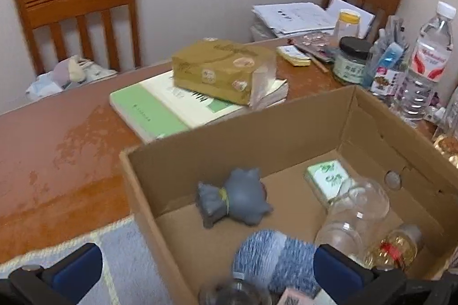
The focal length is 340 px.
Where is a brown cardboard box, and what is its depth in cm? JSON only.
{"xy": [233, 72], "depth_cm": 44.1}
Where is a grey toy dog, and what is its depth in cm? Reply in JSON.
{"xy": [240, 199], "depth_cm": 33.6}
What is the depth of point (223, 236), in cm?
34.7
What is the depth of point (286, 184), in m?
0.398
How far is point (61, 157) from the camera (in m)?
0.433
